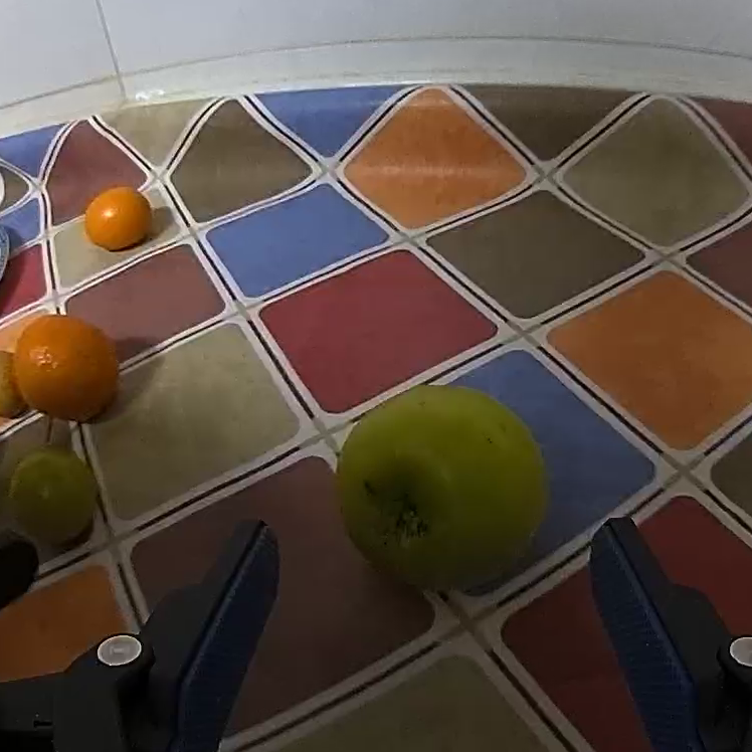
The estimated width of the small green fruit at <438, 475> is 0.048 m.
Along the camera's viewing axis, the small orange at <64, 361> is 0.182 m out.
